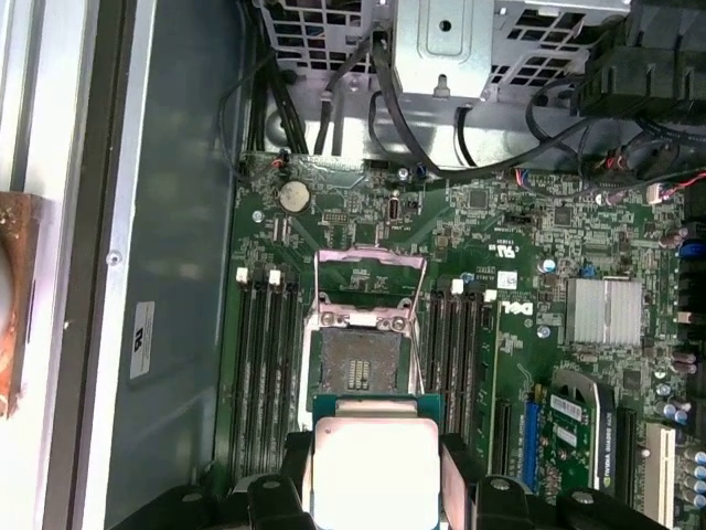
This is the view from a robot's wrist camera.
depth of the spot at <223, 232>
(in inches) 11.0
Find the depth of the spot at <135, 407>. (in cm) 17.3
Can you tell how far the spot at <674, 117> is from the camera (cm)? 24.0
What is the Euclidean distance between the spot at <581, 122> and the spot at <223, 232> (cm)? 24.0
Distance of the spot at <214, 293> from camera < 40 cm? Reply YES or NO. YES
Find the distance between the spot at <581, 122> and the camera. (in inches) 11.0
